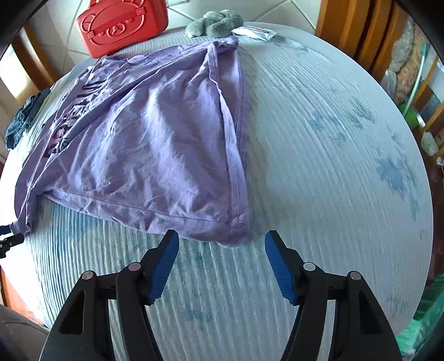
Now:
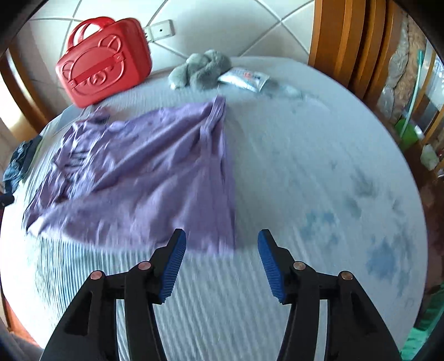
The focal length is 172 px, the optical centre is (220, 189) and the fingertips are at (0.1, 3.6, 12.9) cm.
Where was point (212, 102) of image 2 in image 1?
[227, 41]
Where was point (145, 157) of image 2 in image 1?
[165, 76]
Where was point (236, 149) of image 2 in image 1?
[249, 68]
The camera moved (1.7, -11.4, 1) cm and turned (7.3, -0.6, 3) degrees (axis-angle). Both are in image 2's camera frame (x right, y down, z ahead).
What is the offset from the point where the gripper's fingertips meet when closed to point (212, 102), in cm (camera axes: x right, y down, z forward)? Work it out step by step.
Match in image 1: (227, 41)
Lens distortion: too large to triangulate
Depth ~ 28.5 cm
Right of the camera ~ -1.4 cm
Down from the camera ~ -15.9 cm
Offset = (right, down, depth) - fingertips = (-1.4, -15.9, 28.5) - (0.1, 3.6, 12.9) = (-1.5, -19.5, 15.6) cm
Between the fingers? no
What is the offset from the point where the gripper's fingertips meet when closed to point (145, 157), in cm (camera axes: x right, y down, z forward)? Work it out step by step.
Match in image 1: (165, 76)
Lens distortion: too large to triangulate
Depth ~ 24.6 cm
Right of the camera ~ -11.6 cm
Down from the camera ~ -5.0 cm
Offset = (right, down, depth) - fingertips = (-11.6, -5.0, 24.6) - (0.1, 3.6, 12.9) = (-11.7, -8.6, 11.7) cm
Between the fingers? no
